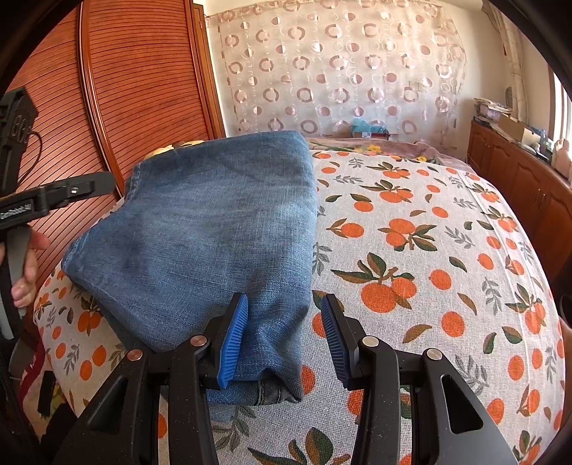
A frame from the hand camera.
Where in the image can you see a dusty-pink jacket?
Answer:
I'd need a view that shows the dusty-pink jacket, and this one doesn't.
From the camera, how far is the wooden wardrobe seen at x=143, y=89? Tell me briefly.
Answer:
I'd say 24.3 inches.
